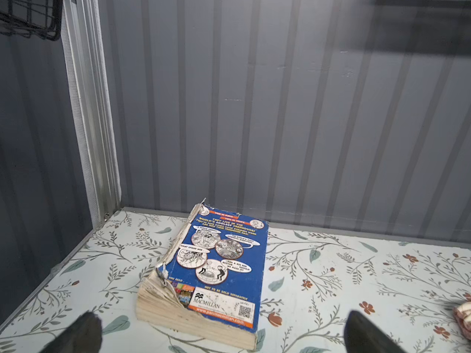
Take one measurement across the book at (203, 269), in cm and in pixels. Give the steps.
Real size ≈ 12.5 cm
Edge pixels: (162, 258), (261, 285)
Size in pixels = sqrt((261 - 162)^2 + (285 - 258)^2) = 103 px
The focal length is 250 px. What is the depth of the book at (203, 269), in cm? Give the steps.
Depth = focal length * real size / size in pixels = 250 * 12.5 / 103 = 30.3 cm
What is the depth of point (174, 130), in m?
0.45
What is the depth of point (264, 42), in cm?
37.9
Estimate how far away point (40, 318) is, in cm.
27.2
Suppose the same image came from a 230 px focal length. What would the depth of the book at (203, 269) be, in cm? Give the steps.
Depth = focal length * real size / size in pixels = 230 * 12.5 / 103 = 27.9 cm
